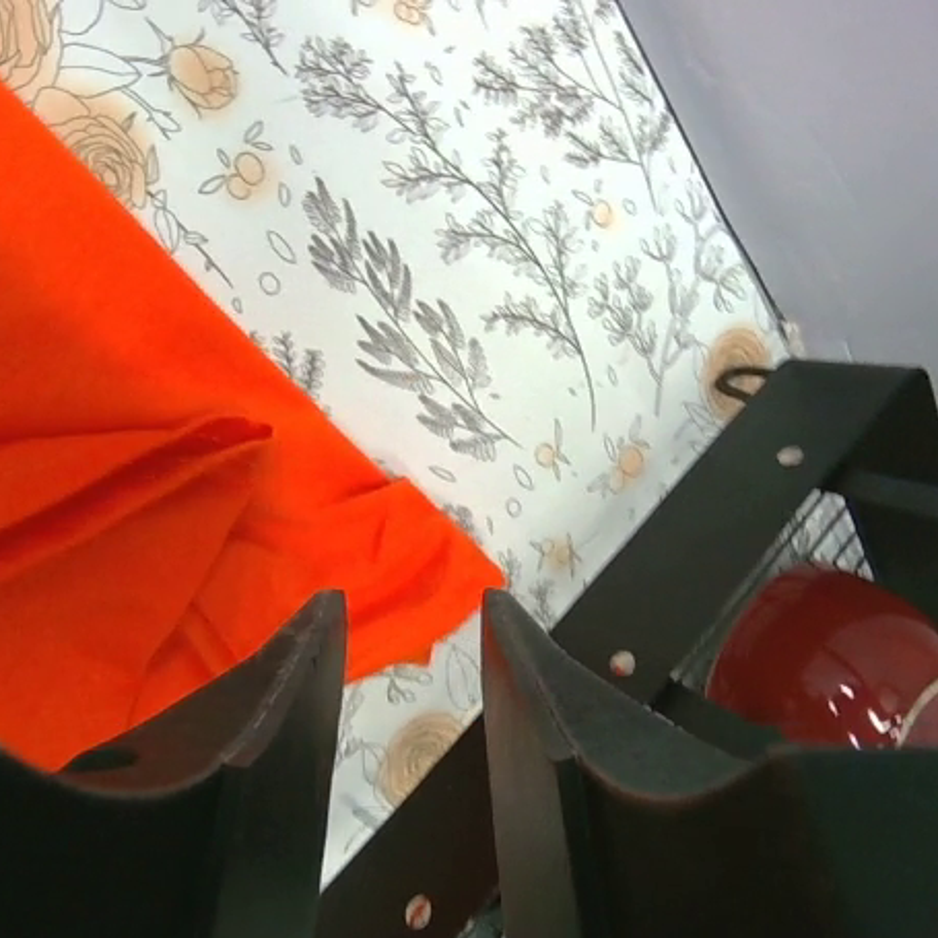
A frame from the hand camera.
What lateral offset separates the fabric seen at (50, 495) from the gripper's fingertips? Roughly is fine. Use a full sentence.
Relative to the jaws, the side-to-side position of the fabric seen at (50, 495) is 92 millimetres left.

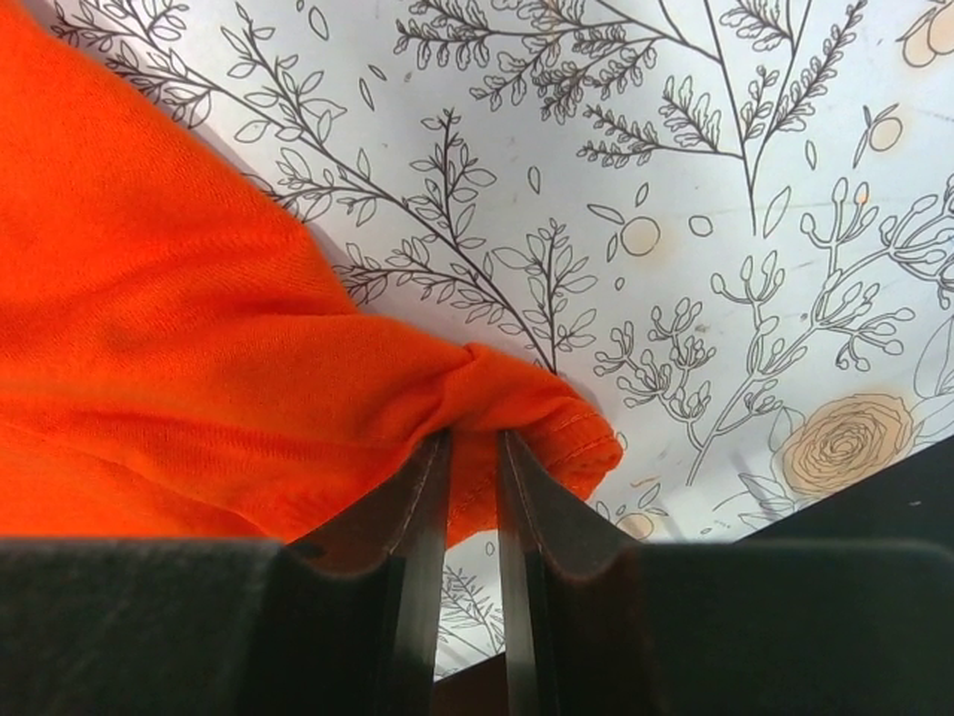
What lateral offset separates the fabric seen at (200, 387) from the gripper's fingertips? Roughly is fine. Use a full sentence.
Relative to the jaws, the side-to-side position of the fabric seen at (200, 387) is 60 millimetres left.

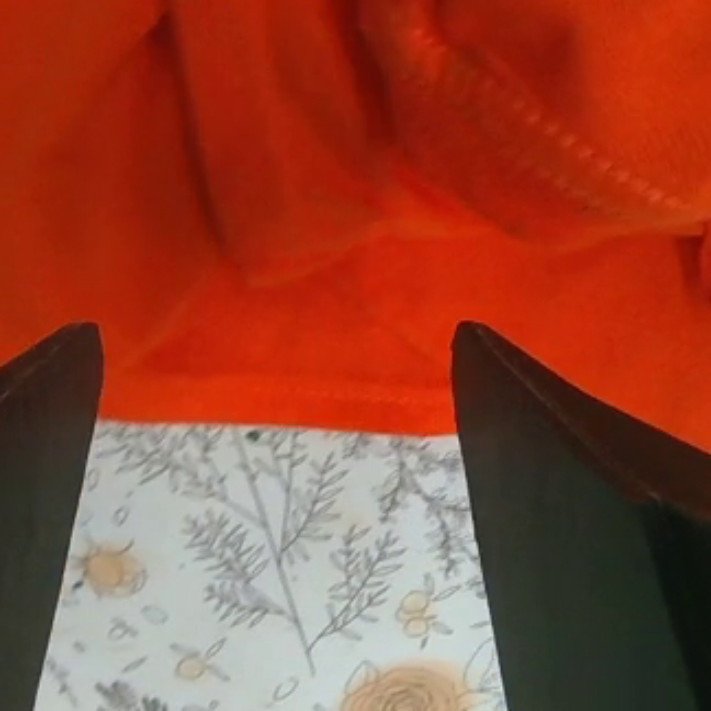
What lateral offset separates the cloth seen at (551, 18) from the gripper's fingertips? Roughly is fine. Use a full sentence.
Relative to the jaws, the side-to-side position of the cloth seen at (551, 18) is 48 millimetres right.

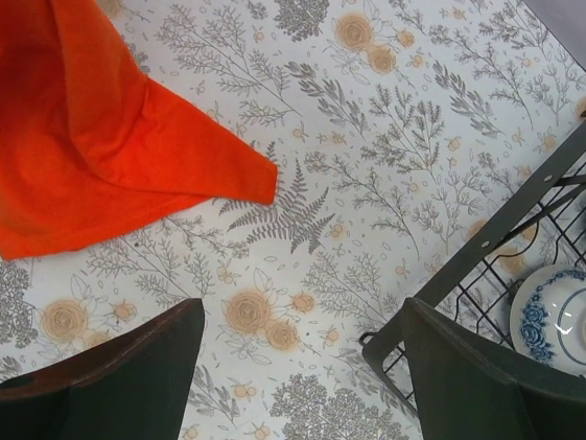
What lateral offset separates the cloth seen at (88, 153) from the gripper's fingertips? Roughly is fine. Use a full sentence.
Relative to the jaws, the side-to-side position of the cloth seen at (88, 153) is 192 millimetres left.

